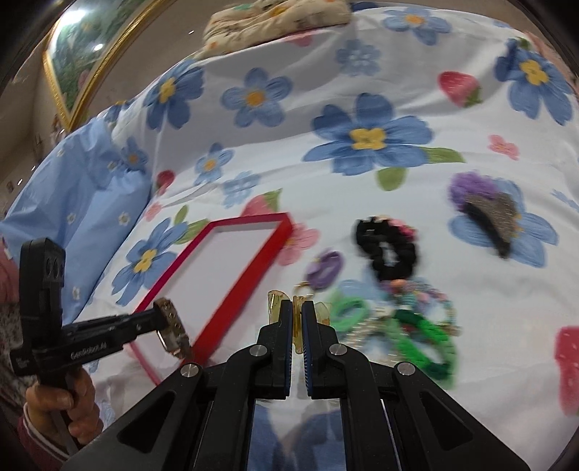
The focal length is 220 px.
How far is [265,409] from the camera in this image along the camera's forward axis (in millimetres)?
145

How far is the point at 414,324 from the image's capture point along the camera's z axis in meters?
0.16

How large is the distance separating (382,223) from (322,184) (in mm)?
163

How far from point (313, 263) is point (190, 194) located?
0.47 metres

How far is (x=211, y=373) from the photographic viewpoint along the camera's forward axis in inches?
2.72

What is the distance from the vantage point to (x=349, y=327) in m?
0.19

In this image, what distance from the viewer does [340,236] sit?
0.29m

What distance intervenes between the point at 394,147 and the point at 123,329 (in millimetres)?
496

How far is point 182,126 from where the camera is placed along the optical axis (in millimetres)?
537

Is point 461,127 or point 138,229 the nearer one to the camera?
point 461,127

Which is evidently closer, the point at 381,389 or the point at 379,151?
the point at 381,389

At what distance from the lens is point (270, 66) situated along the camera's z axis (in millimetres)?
412

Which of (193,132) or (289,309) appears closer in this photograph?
(289,309)

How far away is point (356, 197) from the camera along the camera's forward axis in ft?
1.06

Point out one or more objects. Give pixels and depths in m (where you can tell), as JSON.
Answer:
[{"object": "purple scrunchie", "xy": [470, 188], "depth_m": 0.221}, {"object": "tray", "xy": [249, 275], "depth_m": 0.269}, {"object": "blue pillow", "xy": [90, 188]}]

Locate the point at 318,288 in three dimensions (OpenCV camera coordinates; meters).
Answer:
(0.027, 0.045, 0.246)

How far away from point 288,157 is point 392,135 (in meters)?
0.24

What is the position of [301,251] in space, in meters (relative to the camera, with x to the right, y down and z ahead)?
(0.011, 0.003, 0.298)
